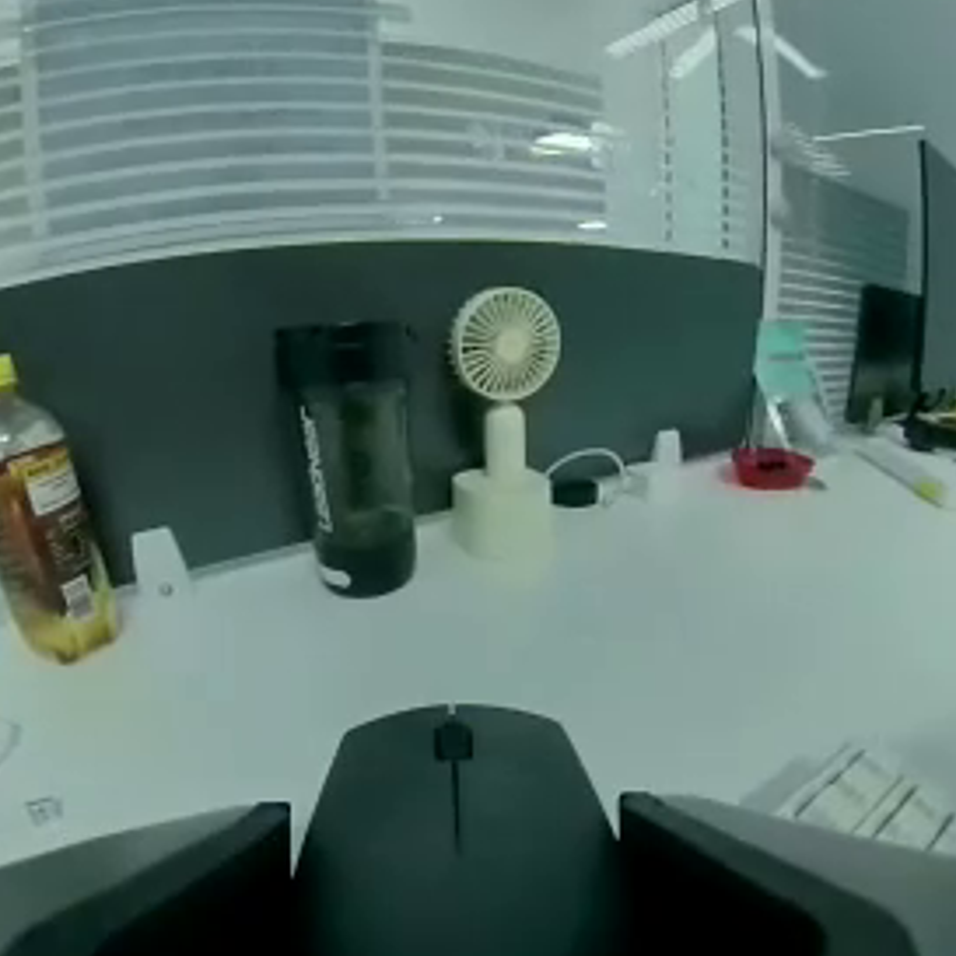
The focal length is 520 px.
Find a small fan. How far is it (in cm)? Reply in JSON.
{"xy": [502, 334], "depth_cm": 38.9}
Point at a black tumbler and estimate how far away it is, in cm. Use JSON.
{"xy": [337, 369], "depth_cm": 31.4}
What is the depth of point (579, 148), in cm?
47.2
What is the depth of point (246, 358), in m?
0.36
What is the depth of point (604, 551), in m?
0.44
